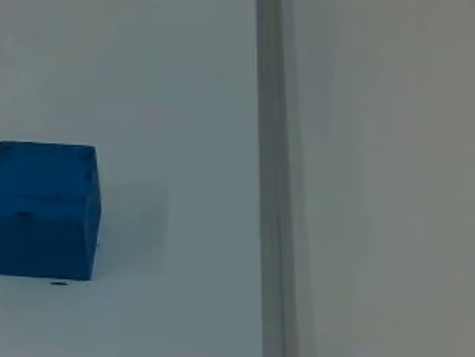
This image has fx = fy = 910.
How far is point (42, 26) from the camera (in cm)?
59.4
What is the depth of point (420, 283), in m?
0.459
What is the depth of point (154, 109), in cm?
53.9
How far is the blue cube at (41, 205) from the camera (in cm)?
45.8
